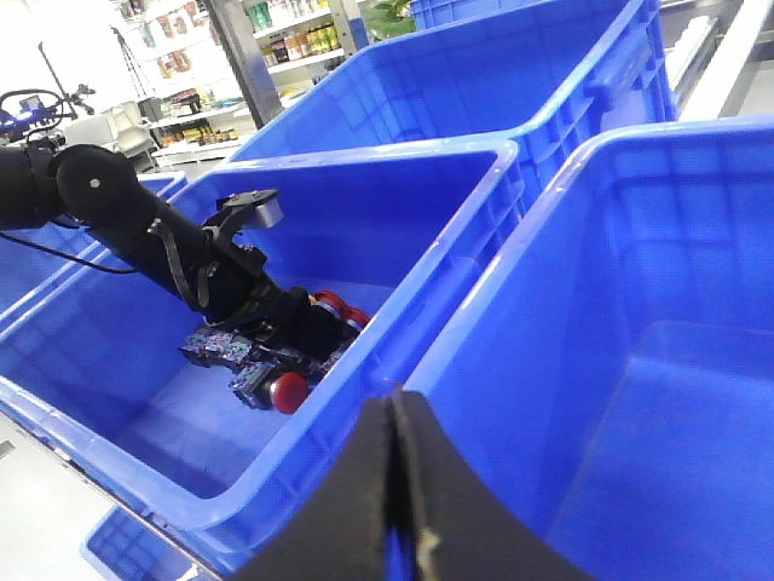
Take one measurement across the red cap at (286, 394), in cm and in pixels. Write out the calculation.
Physical span ≈ 3.6 cm
Edges: (275, 406), (303, 377)
Span in the image = √((303 - 275)² + (406 - 377)²) = 40 px
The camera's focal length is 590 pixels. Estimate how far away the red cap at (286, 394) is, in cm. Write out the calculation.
Depth = focal length × physical span / span in the image = 590 × 3.6 / 40 = 53.1 cm
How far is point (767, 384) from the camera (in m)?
0.38
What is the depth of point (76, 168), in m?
0.41
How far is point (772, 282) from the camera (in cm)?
38.2
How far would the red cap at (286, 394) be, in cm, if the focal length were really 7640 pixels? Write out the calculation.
Depth = focal length × physical span / span in the image = 7640 × 3.6 / 40 = 687.6 cm
